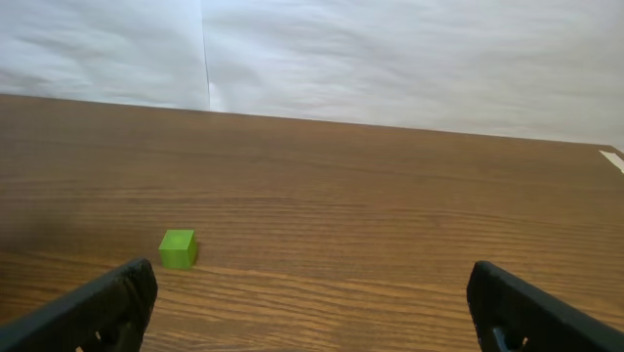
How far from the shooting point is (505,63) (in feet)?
1.838

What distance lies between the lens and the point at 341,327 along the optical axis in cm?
26.7

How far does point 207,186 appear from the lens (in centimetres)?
42.6

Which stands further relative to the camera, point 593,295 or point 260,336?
point 593,295

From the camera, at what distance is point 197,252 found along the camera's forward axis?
1.070 ft

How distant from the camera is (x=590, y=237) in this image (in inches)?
15.42

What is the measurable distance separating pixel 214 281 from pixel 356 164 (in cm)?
28.4

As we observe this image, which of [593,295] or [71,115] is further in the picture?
[71,115]

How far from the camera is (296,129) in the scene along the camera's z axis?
1.958 feet

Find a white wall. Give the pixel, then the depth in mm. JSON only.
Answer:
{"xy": [391, 59], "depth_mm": 570}

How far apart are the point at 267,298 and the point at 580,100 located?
0.664 m

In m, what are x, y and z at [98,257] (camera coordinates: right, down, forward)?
(-0.213, 0.081, 0.314)

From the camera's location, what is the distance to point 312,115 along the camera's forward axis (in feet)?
2.090

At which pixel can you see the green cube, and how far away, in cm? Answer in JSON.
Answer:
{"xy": [179, 248], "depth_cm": 29.8}

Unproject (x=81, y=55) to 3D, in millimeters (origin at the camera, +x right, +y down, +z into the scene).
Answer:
(-433, -227, 596)

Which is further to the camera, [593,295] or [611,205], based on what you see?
[611,205]

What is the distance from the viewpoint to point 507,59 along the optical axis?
55.7cm

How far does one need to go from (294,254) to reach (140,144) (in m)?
0.340

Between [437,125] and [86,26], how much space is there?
677mm
